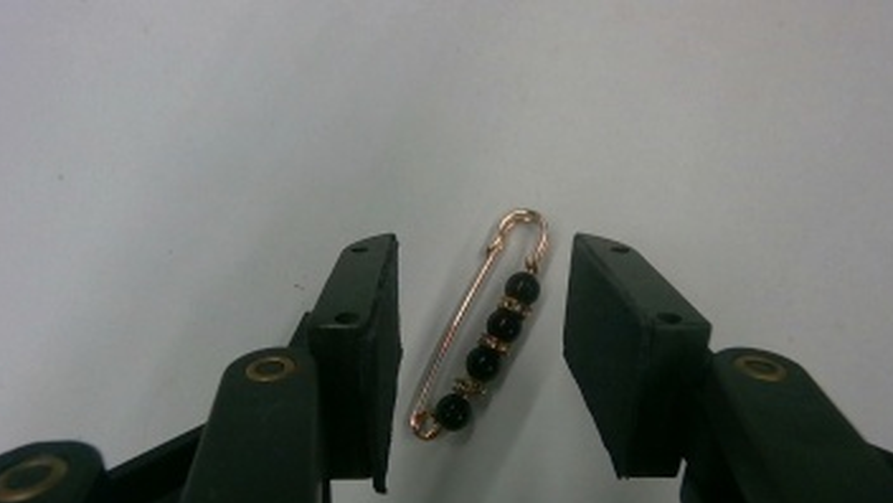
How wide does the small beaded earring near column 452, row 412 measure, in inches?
0.6 inches
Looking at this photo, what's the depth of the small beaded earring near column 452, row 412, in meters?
0.118 meters
